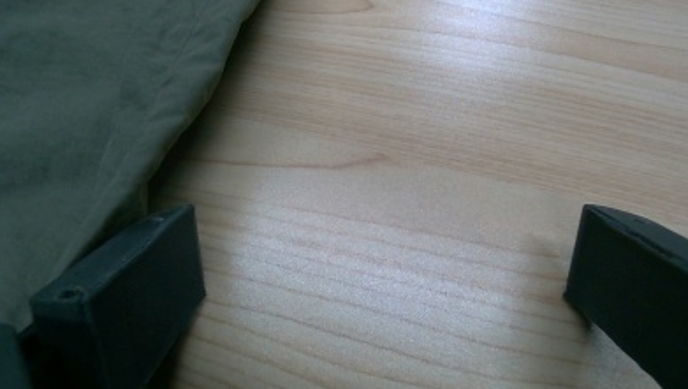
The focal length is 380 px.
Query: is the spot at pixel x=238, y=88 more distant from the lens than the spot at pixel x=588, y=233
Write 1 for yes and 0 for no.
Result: 1
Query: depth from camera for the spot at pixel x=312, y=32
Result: 0.137 m
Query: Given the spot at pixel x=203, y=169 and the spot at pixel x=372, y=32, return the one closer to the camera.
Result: The spot at pixel x=203, y=169
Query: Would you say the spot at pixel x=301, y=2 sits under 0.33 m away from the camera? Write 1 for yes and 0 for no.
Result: 1
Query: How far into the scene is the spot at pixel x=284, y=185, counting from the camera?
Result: 0.111 m
